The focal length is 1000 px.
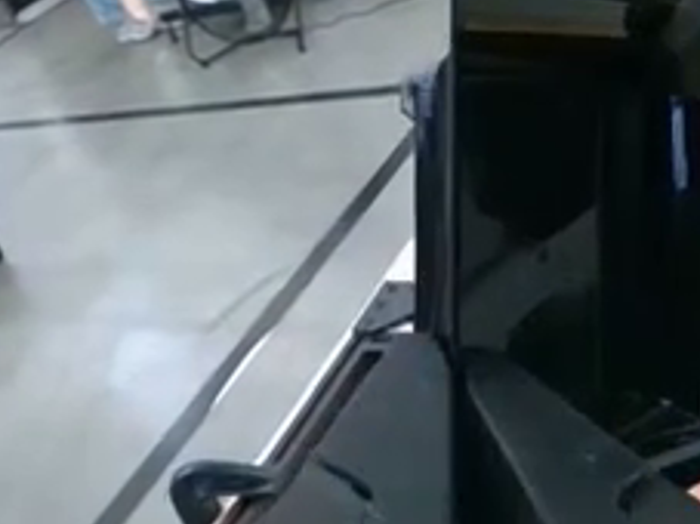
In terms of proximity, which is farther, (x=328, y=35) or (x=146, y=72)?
(x=146, y=72)

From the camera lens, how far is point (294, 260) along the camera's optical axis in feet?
8.930

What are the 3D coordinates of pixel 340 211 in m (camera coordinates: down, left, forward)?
(-0.148, 0.026, 2.868)

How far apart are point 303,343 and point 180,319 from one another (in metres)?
0.458

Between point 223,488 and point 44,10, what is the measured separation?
18.829 feet

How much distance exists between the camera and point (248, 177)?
327.2cm

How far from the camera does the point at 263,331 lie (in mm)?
2483

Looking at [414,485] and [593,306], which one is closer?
[414,485]

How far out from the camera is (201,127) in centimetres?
378.8

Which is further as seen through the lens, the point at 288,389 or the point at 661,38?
the point at 288,389

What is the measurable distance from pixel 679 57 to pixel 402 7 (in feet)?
13.729

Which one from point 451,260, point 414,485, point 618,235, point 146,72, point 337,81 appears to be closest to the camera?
point 414,485

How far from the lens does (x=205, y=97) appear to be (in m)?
4.067

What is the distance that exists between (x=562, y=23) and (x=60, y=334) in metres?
2.852

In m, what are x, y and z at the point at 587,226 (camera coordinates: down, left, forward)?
(-0.005, -0.032, 0.133)

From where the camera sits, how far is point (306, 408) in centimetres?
70.8

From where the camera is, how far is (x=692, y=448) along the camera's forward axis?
13.1cm

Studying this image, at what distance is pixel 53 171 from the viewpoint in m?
3.918

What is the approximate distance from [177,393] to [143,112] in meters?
2.014

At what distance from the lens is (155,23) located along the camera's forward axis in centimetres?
484.8

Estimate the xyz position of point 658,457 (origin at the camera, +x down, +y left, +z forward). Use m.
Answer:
(0.025, -0.039, 0.128)

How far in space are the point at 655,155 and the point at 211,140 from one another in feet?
11.802

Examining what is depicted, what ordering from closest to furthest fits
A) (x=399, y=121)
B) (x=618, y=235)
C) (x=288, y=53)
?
(x=618, y=235), (x=399, y=121), (x=288, y=53)
